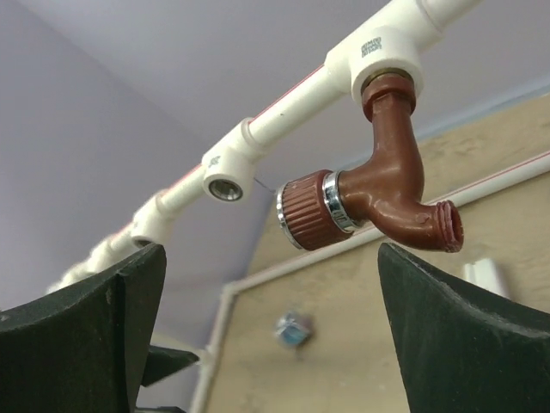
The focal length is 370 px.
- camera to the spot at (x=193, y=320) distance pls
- 897 millimeters
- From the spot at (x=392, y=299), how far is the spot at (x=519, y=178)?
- 497 millimeters
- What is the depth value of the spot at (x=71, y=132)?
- 819 millimeters
